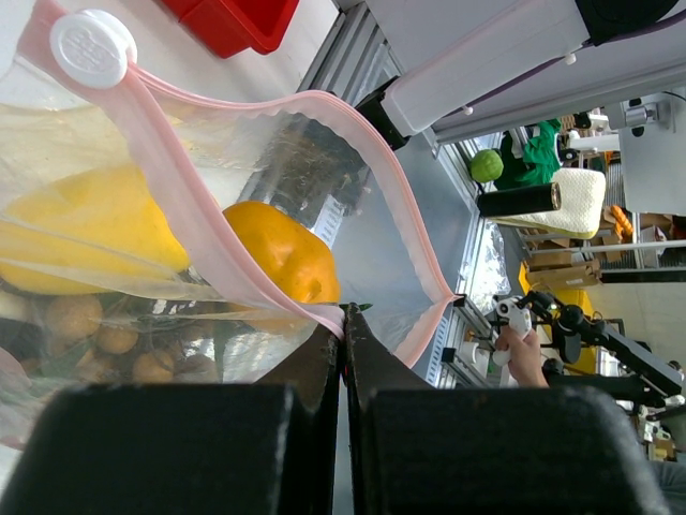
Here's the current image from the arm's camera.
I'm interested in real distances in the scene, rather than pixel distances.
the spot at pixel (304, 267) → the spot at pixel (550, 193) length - 845 mm
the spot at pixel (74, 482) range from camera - 30 mm
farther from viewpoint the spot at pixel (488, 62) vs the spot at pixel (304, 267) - the spot at pixel (488, 62)
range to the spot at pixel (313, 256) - 245 mm
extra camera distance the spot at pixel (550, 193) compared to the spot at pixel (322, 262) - 671 mm
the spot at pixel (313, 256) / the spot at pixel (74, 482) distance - 215 mm
